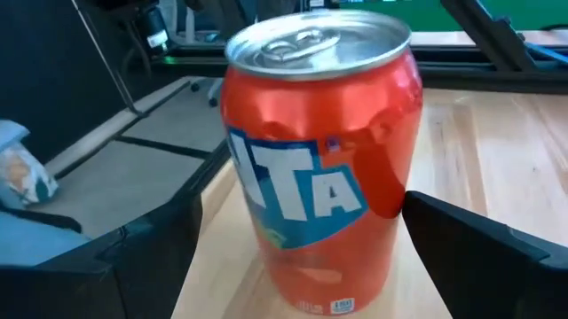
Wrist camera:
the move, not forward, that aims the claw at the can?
0.0 in right and 1.1 in up should do it.
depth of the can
Roughly 3.2 in.
